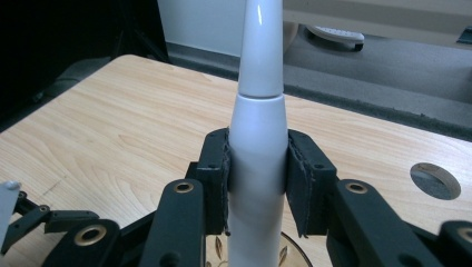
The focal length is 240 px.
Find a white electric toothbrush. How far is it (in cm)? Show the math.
Position in the image: (257, 129)
Opposite edges: (229, 133), (286, 133)
Size in pixels = 286 - 229 = 57 px
Real size ≈ 2.1 cm
Distance = focal length × real size / size in pixels = 240 × 2.1 / 57 = 8.8 cm
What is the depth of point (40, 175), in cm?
29.3
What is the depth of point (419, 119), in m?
1.17
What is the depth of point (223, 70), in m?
1.48
